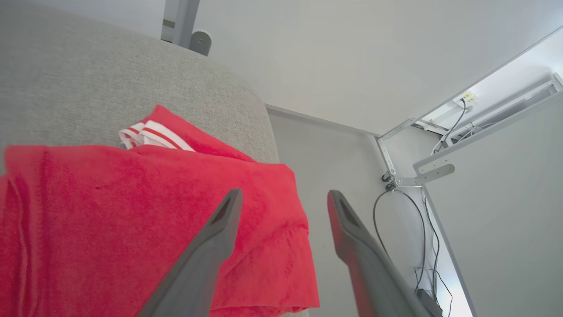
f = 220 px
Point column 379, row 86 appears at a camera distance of thirty-two inches.
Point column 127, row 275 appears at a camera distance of five inches.
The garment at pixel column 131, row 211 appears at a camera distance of six inches.
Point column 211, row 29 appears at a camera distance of nineteen inches.
